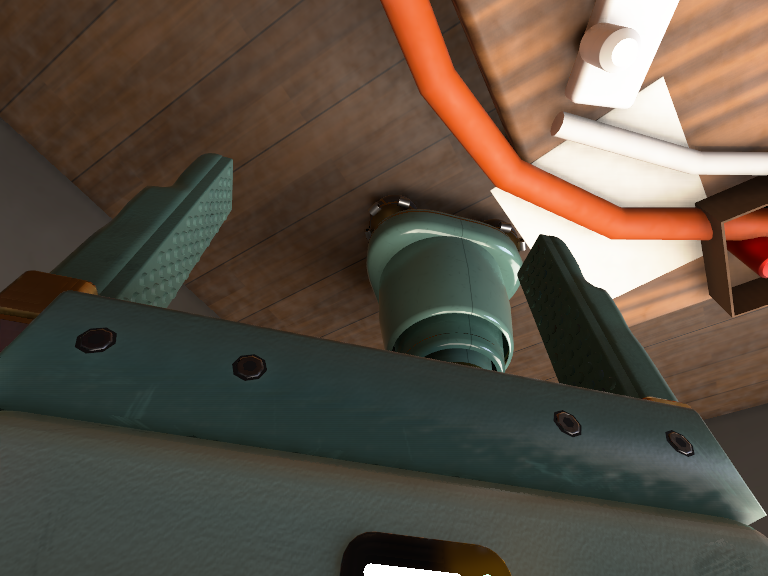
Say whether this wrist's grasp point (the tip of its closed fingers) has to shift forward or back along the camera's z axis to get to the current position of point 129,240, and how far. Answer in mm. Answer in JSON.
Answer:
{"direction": "back", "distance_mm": 59}

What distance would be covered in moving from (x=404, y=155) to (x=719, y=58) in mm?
867

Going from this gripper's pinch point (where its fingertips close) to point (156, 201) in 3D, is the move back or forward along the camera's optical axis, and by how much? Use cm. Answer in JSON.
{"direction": "back", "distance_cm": 4.5}

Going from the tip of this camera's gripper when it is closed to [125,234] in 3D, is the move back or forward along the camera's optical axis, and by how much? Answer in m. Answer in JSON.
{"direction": "back", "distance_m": 0.058}

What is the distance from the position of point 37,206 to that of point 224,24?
75.4 cm

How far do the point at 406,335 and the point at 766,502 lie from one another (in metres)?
1.837

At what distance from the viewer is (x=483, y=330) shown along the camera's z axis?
3.030ft

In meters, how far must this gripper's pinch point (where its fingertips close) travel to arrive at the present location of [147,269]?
0.083

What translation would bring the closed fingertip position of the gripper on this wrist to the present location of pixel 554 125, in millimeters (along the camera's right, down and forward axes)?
(199, -166, 331)

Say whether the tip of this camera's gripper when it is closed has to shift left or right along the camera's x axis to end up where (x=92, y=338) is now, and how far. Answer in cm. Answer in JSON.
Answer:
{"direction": "left", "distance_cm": 4.1}

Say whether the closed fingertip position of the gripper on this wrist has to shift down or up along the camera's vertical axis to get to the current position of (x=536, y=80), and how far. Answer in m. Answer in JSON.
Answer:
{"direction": "up", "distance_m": 0.211}

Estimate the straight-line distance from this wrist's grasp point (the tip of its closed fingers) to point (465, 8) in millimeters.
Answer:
393

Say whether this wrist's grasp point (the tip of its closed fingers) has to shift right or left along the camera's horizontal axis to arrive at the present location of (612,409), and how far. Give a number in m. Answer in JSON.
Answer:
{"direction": "right", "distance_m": 0.038}

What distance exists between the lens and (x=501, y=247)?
3.734 ft

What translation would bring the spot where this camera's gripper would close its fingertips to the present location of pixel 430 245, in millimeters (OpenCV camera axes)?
(122, -88, 939)

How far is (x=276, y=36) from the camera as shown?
106.5 cm

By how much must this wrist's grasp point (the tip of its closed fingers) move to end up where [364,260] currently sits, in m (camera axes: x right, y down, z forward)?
(-0.072, -0.075, 1.330)

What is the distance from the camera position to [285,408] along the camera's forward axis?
0.056 m

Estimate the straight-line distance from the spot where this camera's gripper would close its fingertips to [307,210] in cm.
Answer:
126.2

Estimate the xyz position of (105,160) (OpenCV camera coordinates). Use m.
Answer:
(-0.865, -0.396, 1.276)
